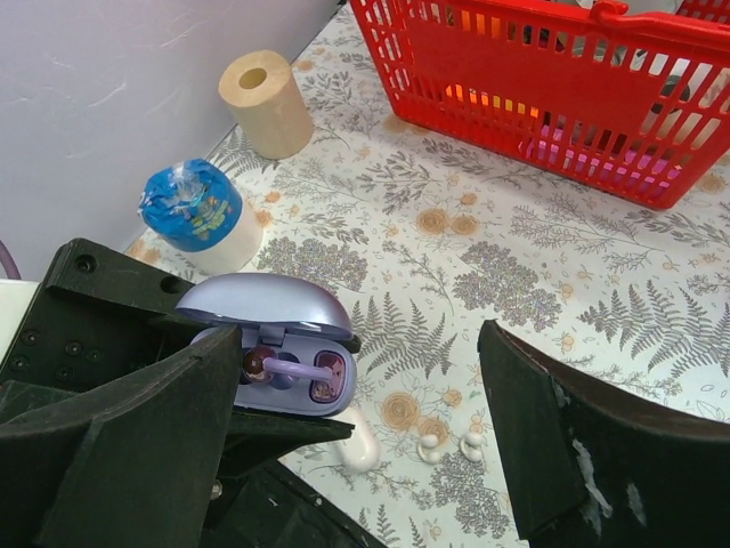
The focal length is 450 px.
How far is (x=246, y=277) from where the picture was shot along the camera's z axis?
0.15 meters

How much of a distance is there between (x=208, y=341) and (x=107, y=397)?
0.135 feet

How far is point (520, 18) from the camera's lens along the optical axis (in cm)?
38.3

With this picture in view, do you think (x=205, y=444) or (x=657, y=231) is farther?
(x=657, y=231)

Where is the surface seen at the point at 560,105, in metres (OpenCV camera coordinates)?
(0.198, -0.176, 0.452)

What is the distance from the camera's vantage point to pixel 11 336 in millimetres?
169

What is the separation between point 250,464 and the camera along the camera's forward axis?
7.63 inches

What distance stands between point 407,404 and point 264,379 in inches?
13.61

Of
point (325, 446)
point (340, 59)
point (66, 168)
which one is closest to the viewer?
point (325, 446)

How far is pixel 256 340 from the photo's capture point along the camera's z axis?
163 millimetres

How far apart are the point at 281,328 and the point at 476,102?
467 mm

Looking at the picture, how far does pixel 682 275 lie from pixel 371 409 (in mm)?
364

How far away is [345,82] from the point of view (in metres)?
0.72

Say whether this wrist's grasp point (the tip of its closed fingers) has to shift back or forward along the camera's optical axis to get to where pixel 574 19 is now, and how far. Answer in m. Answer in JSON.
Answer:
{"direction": "forward", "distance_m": 0.203}

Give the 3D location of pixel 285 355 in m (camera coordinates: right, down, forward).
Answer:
(-0.028, 0.027, 0.159)

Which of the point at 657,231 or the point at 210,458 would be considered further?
the point at 657,231

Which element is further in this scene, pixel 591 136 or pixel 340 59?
pixel 340 59

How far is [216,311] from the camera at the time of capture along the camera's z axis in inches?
5.82

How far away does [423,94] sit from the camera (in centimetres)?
57.0

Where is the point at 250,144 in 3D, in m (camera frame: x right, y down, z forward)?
(-0.181, -0.212, 0.705)

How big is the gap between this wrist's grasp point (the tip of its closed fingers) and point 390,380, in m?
0.36

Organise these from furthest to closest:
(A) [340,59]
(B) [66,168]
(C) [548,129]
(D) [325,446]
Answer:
1. (A) [340,59]
2. (B) [66,168]
3. (C) [548,129]
4. (D) [325,446]

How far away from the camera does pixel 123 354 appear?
0.621 ft

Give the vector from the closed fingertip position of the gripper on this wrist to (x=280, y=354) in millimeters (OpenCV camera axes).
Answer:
(-29, 8, 10)

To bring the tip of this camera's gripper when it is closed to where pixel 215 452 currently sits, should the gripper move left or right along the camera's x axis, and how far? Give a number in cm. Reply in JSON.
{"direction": "left", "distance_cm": 4.1}

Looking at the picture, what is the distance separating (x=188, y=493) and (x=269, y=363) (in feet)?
0.17

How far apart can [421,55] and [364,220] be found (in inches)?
8.18
